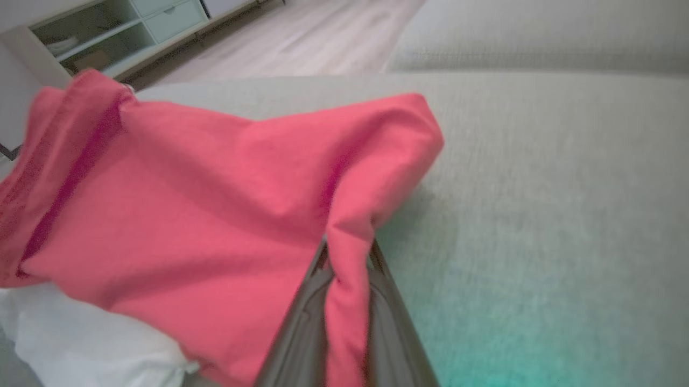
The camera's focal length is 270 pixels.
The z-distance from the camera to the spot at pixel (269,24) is 207cm.
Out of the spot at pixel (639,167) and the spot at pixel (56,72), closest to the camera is the spot at pixel (639,167).
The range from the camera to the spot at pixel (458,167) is 14cm.
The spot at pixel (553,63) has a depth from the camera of 31cm.
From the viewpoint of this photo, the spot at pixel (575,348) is 8cm away.
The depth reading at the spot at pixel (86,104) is 12cm.
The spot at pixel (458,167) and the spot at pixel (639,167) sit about 8cm from each other.
